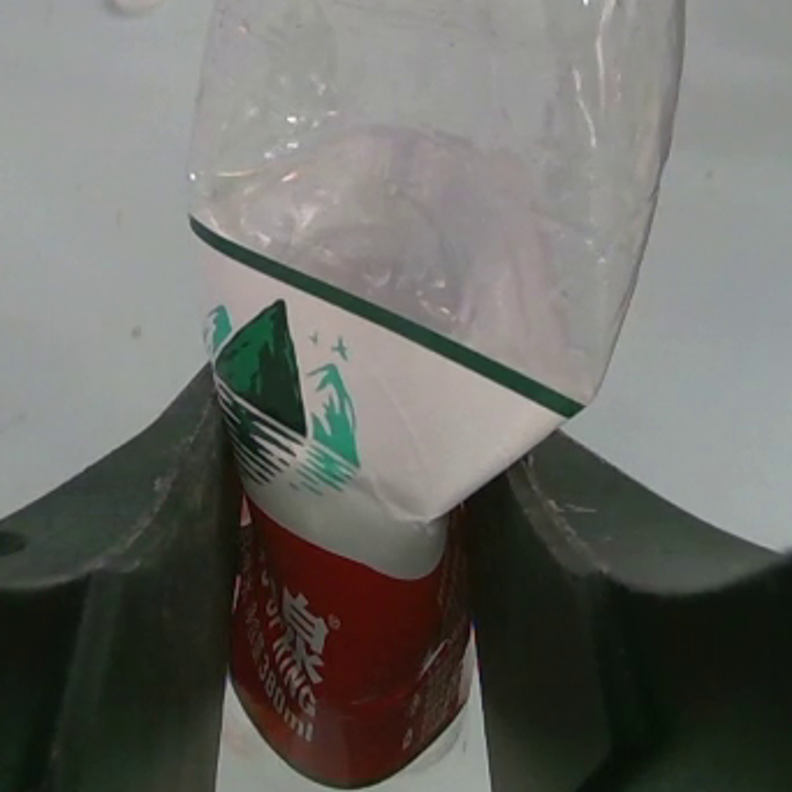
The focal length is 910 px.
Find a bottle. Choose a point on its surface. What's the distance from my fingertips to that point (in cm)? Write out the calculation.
Where the fingertips would meet: at (357, 374), depth ≈ 14.9 cm
Bottle: at (441, 68), depth ≈ 10.0 cm
Forward = object depth - fingertip depth = 10.0 - 14.9 = -4.9 cm
Right of the fingertips ≈ 1.0 cm
Down from the fingertips ≈ -3.9 cm
Straight-line distance = √(forward² + right² + down²) = √((-4.9)² + 1.0² + (-3.9)²) = 6.3 cm
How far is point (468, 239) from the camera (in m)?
0.099
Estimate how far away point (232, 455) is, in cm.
11.4
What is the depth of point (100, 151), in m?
0.414
